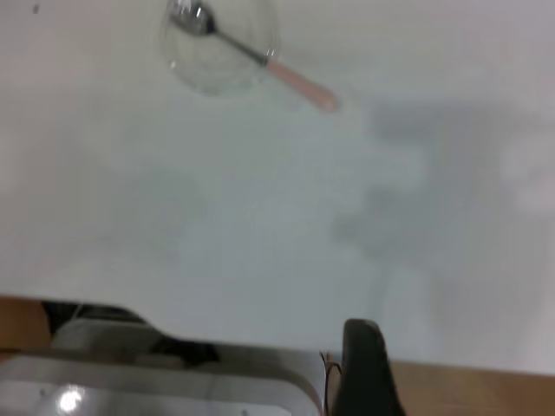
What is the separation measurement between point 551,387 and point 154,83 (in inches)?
44.53

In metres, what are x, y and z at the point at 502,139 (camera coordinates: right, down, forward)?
(0.170, -0.055, 0.394)

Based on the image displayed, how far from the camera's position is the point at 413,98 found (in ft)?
1.303

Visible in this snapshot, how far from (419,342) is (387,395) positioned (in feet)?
1.171

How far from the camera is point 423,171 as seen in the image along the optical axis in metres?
0.405

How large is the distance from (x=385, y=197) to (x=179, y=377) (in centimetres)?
27.3

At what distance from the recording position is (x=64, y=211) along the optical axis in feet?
1.459

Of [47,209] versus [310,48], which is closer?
[310,48]

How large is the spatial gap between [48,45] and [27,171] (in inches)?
4.09

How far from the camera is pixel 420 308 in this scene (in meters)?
0.423

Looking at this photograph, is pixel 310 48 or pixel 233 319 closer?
pixel 310 48

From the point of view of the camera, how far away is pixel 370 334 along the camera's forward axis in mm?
114

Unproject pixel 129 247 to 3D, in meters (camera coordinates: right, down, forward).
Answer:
(-0.120, 0.029, 0.443)

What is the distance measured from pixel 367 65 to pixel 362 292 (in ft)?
0.583

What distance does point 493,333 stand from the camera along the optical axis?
41.9cm

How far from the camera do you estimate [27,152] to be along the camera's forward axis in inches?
17.33

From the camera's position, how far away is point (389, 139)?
40.4 centimetres

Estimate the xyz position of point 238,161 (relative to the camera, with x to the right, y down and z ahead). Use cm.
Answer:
(-2.7, -4.1, 42.1)

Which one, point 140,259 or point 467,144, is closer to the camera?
point 467,144

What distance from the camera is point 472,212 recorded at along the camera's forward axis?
0.406 meters

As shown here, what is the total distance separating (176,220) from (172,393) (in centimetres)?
18.0
